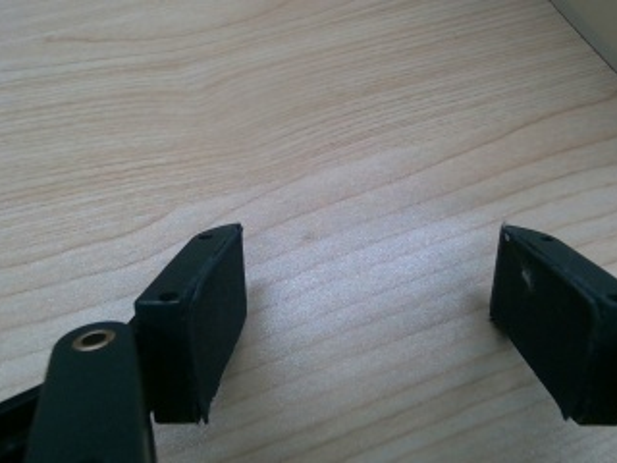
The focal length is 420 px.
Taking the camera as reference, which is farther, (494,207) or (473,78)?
(473,78)

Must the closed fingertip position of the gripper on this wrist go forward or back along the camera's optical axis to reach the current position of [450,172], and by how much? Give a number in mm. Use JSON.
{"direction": "forward", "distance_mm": 20}

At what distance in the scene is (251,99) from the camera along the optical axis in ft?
0.49

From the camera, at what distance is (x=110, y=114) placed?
148 mm

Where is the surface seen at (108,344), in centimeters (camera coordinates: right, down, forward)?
(-2.9, 1.6, 6.2)

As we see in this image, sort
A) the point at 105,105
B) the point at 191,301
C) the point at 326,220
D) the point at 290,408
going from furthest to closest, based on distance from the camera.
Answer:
1. the point at 105,105
2. the point at 326,220
3. the point at 290,408
4. the point at 191,301

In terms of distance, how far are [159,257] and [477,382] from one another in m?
0.09

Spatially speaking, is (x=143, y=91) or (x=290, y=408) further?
(x=143, y=91)

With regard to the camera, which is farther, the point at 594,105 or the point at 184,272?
the point at 594,105

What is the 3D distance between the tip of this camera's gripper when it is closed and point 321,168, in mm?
37

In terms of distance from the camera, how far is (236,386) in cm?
10.4

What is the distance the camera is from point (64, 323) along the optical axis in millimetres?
113

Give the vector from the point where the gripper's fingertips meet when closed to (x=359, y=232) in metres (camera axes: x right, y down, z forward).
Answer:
(0.000, -0.007, 0.011)

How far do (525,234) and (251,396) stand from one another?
0.243 feet

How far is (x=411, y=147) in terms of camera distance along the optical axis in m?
0.14

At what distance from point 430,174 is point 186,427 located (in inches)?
3.92

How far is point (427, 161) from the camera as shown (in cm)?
13.5

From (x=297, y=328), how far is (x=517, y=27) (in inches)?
5.89

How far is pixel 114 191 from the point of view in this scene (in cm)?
13.2

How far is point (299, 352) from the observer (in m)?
0.11

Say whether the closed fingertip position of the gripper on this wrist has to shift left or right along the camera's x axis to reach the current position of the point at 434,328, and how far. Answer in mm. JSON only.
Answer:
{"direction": "right", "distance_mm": 19}

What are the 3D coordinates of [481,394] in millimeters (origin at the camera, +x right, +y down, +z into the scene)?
(43, 41, 102)

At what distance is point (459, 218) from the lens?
0.12 m

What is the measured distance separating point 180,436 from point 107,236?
0.198 feet

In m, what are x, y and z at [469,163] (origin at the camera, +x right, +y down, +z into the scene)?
(0.053, -0.022, 0.135)

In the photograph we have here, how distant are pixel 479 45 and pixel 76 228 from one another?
0.515 feet

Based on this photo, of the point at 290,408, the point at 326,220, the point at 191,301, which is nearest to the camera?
the point at 191,301
